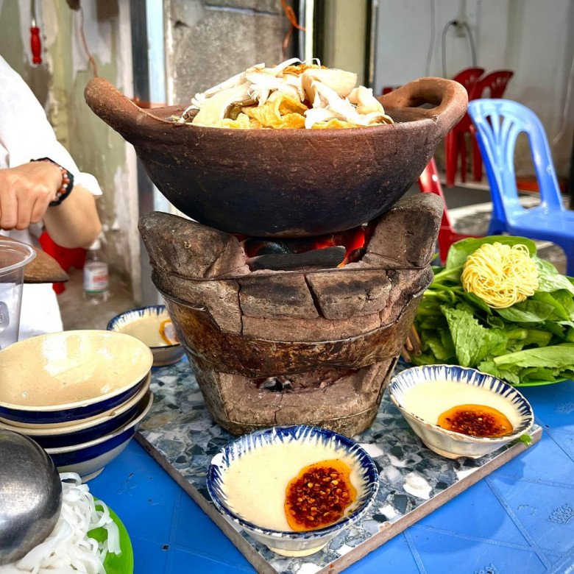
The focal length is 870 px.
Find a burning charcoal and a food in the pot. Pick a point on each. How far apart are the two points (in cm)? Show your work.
Burning charcoal: at (299, 260), depth ≈ 72.4 cm
Food in the pot: at (287, 99), depth ≈ 69.8 cm
Difference across the image ≈ 12.9 cm
Depth difference = 72.4 − 69.8 = 2.6 cm
Distance = √(difference across the image² + depth difference²) = √(12.9² + 2.6²) = 13.2 cm
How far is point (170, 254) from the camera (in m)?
0.712
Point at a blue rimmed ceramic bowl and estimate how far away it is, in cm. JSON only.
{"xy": [274, 478], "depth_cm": 67.7}
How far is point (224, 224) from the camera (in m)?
0.703
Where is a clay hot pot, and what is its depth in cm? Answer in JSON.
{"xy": [285, 160], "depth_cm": 63.6}
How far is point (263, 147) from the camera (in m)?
0.632
